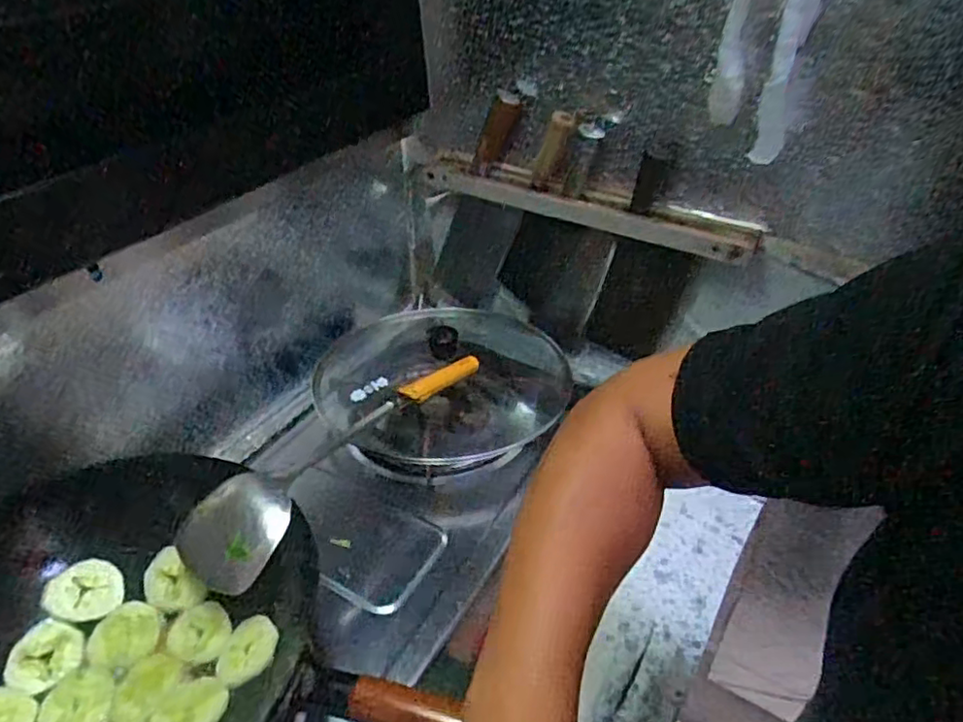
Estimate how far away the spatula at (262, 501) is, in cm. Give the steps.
Edge pixels: (216, 593), (468, 355)
Actual size ≈ 35.0 cm
Apparent size = sqrt((468 - 216)^2 + (593 - 355)^2) = 347 px
Focal length ≈ 630 px
Distance from the camera = focal length * actual size / apparent size = 630 * 35.0 / 347 = 63.5 cm
